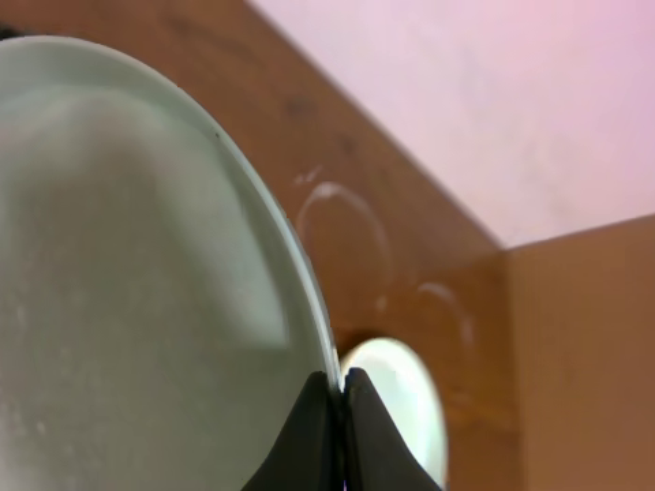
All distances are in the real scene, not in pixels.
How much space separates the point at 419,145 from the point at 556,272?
1.132 ft

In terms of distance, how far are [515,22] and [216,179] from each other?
487mm

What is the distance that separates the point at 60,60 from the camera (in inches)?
4.26

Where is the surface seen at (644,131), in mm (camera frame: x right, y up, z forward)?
(414, 149, 573)

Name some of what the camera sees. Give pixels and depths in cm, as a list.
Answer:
- pale mint-green plate (85, 273): 10.6 cm

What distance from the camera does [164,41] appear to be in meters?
0.375

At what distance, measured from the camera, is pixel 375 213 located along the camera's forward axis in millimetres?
550

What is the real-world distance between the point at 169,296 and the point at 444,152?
2.000 feet

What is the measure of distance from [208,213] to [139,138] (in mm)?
25

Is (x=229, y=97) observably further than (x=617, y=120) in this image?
No

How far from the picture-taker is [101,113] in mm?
106

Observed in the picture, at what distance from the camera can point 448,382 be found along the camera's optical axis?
57.0 centimetres

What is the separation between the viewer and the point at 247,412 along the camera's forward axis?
3.90 inches

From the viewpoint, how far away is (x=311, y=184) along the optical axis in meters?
0.471

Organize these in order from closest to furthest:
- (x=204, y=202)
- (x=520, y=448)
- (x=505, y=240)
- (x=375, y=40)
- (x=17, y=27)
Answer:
(x=204, y=202)
(x=17, y=27)
(x=375, y=40)
(x=520, y=448)
(x=505, y=240)

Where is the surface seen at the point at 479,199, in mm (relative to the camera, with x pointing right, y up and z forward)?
(254, 76, 740)

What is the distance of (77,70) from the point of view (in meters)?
0.108

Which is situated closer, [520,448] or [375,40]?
[375,40]
